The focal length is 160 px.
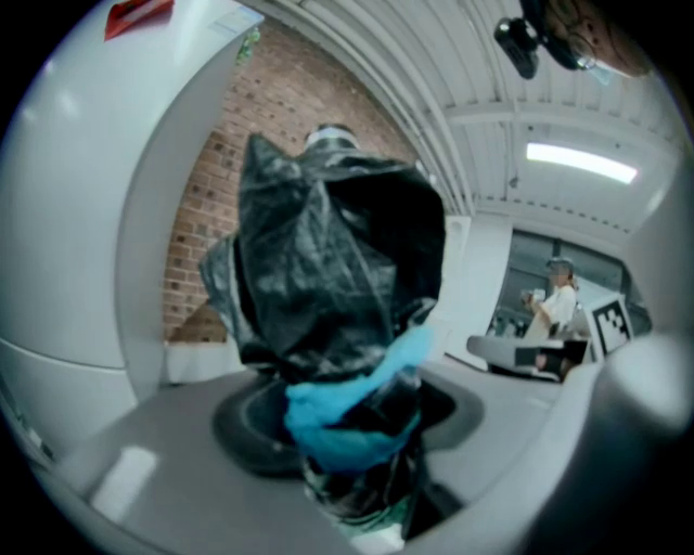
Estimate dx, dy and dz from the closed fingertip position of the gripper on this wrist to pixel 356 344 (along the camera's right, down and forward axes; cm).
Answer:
(-0.5, -2.9, -5.2)

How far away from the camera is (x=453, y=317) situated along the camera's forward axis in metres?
2.42

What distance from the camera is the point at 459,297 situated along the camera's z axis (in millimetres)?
2422

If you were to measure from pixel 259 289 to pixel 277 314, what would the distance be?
0.038 ft

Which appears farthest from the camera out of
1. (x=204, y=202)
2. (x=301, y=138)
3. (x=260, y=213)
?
(x=301, y=138)

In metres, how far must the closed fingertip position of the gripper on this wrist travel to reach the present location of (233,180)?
0.94

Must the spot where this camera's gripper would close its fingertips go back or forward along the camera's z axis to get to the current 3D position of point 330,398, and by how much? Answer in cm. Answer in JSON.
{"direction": "back", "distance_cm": 5.1}

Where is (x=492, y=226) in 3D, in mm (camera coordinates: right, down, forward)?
(2487, -891, 2198)

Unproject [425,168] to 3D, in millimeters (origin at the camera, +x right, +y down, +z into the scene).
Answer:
(1016, -1432, 1790)

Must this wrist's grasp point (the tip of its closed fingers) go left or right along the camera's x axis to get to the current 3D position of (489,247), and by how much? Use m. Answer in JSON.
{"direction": "right", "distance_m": 2.351}

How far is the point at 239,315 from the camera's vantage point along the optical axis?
61mm

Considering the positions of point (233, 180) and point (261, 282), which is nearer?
point (261, 282)

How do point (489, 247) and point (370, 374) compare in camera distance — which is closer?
point (370, 374)

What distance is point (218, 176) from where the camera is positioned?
22.85 inches

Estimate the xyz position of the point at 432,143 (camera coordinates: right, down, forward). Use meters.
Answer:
(0.885, -1.415, 1.321)

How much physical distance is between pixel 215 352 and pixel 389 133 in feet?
7.09

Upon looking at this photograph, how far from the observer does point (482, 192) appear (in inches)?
86.29

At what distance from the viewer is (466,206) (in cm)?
232.6

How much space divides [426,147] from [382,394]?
215.7cm

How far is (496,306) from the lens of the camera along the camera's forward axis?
205.9 centimetres

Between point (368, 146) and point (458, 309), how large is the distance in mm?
2639

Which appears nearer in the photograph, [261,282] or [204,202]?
[261,282]

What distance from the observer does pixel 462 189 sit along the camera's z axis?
6.674 ft

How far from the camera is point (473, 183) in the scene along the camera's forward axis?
6.805ft

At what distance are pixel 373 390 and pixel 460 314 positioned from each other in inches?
118.03

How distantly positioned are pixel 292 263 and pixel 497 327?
10.379 ft

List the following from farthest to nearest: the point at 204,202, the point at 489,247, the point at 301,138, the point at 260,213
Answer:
the point at 489,247 > the point at 301,138 > the point at 204,202 > the point at 260,213
